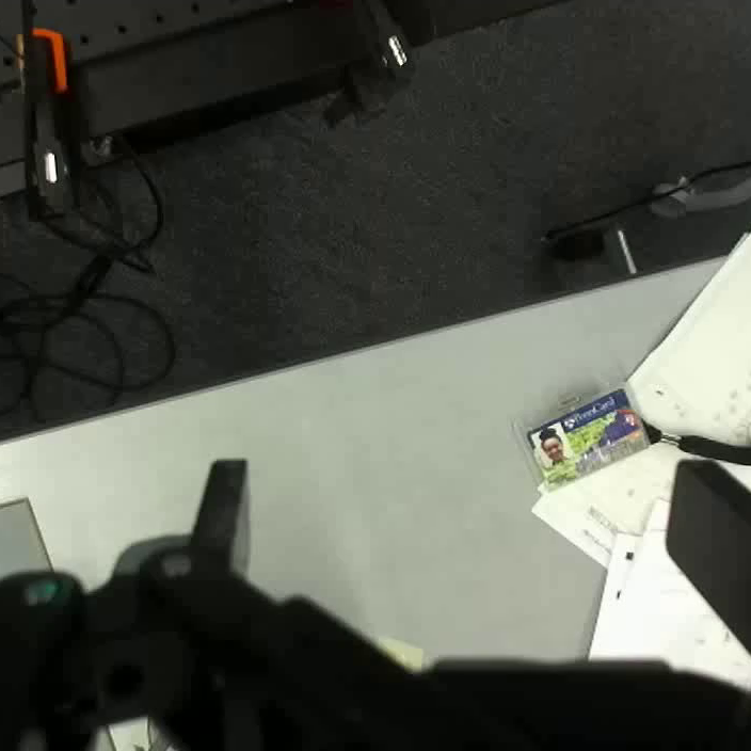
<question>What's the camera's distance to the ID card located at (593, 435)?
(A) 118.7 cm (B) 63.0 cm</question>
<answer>B</answer>
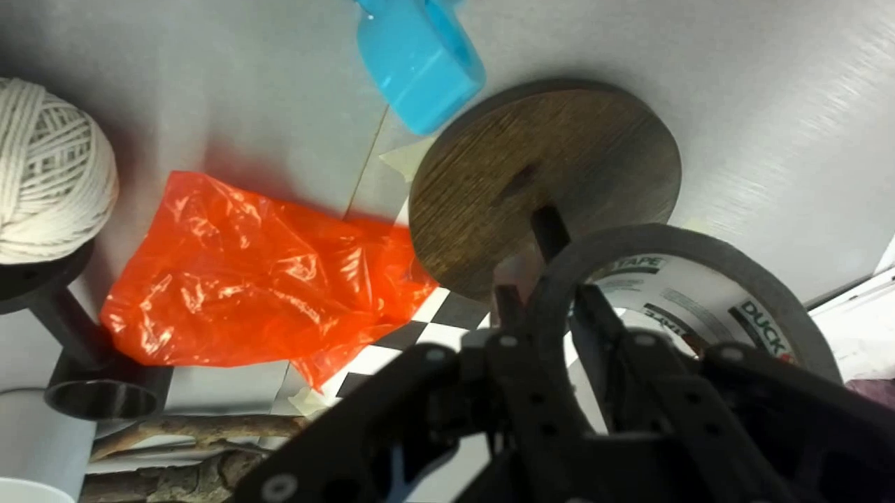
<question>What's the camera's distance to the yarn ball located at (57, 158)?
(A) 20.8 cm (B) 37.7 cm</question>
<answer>A</answer>
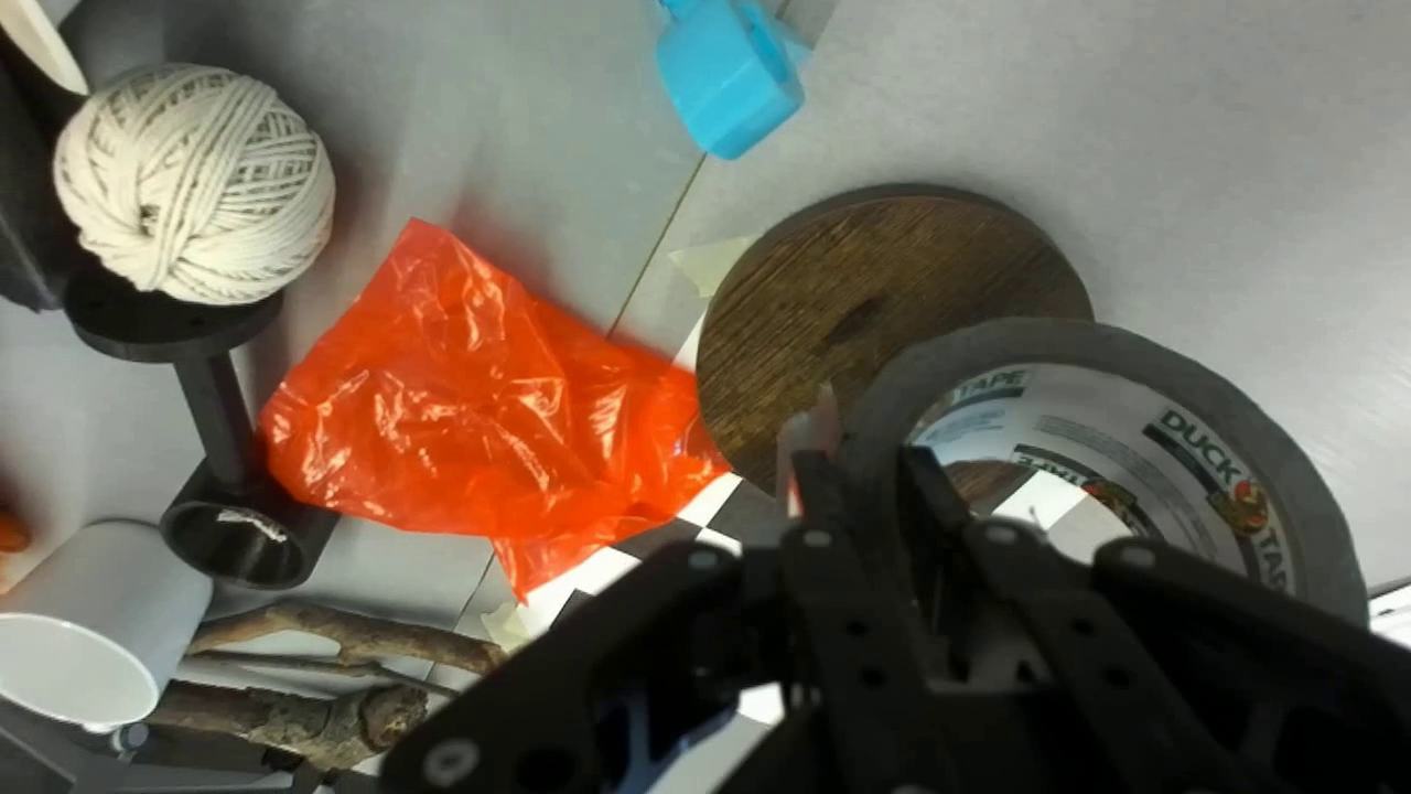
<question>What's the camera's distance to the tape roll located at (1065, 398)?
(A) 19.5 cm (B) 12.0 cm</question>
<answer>A</answer>
